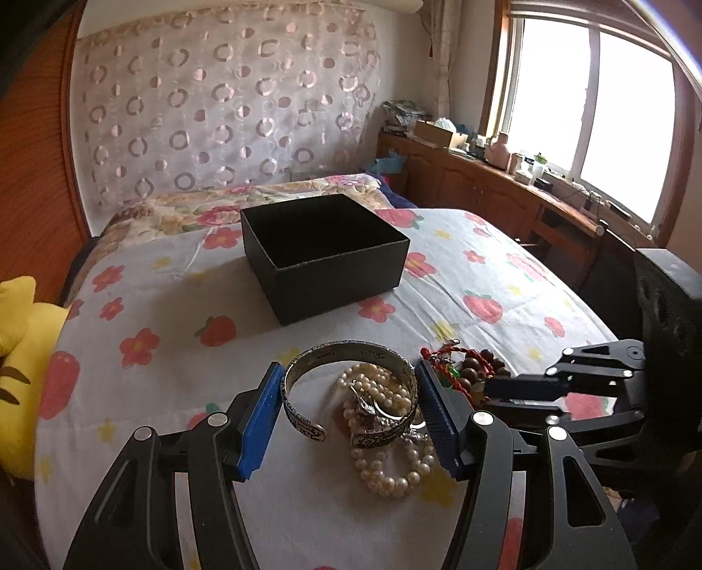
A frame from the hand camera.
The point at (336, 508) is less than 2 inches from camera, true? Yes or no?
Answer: no
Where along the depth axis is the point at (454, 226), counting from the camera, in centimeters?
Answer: 42.4 centimeters
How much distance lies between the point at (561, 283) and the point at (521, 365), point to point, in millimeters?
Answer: 241 millimeters
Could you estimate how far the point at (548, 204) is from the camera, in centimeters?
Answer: 99.7 centimeters
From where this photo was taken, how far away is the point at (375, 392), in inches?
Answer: 6.3 inches
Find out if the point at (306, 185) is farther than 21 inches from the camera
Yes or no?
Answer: yes
